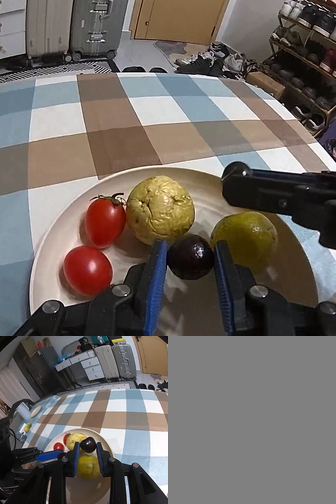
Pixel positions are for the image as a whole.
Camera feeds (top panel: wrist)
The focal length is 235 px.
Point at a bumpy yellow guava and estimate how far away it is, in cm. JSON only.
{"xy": [160, 210], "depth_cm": 15.9}
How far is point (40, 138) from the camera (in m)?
0.234
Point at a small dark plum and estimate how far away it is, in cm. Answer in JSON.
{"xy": [189, 257], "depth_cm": 12.2}
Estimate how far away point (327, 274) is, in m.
0.223
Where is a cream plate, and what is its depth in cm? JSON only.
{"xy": [52, 252], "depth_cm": 14.3}
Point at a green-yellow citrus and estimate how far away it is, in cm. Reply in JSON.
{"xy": [247, 240], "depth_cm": 16.2}
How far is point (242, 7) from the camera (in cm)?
204.4
